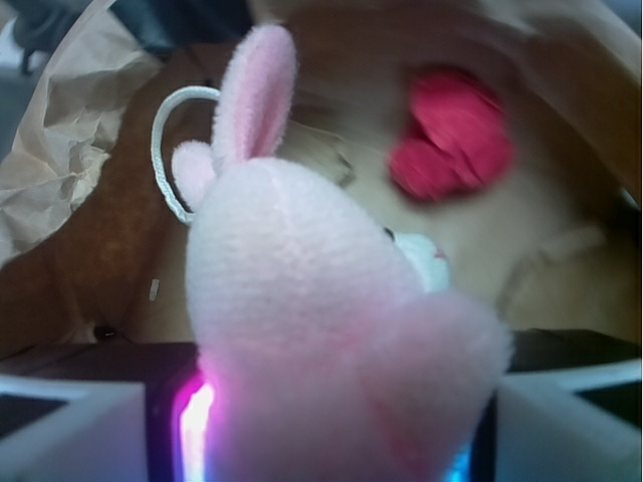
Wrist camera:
<question>distance from camera to the point at (578,249)? Round it.</question>
<answer>17 centimeters</answer>
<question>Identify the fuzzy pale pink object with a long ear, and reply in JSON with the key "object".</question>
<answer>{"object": "plush toy"}</answer>
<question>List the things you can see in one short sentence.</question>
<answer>I can see a plush toy with a cord loop, a crumpled red item, crumpled brown paper and parts of a gripper.</answer>
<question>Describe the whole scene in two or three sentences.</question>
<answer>A pale pink plush toy with a long ear is close to the camera, between the dark and grey parts of a gripper. Behind it is a brown surface with a blurry, crumpled red item on it, and crumpled paper lies around the edges. Pink and blue light glows near the bottom of the view.</answer>
<question>how far away is the red cloth ball seen at (452,136) from the camera in this shot
Round it.</question>
<answer>14 centimeters</answer>
<question>Can you tell me whether the point at (580,322) or the point at (104,99) is closer to the camera?</question>
<answer>The point at (104,99)</answer>
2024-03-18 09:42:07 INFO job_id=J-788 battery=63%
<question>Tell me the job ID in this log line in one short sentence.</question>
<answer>The job ID is J-788.</answer>
